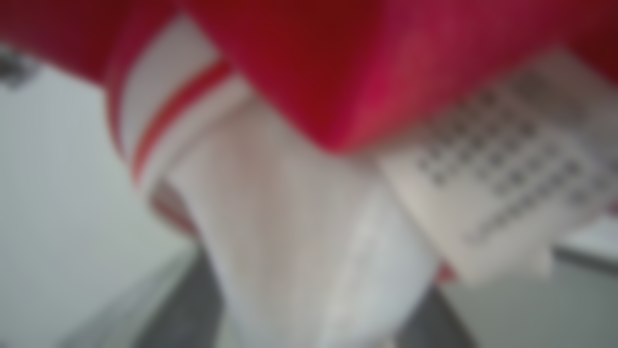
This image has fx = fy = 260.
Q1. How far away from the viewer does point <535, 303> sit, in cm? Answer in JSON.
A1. {"estimate_cm": 45.5}

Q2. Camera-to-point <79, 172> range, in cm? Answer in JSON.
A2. {"estimate_cm": 48.9}

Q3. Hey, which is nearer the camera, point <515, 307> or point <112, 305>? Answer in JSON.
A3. {"estimate": "point <515, 307>"}

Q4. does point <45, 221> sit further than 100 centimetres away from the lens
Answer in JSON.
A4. {"estimate": false}

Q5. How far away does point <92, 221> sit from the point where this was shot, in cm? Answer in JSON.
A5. {"estimate_cm": 53.0}

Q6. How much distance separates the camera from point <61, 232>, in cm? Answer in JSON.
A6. {"estimate_cm": 49.8}

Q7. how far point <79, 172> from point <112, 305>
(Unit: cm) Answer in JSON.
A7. {"estimate_cm": 63.7}

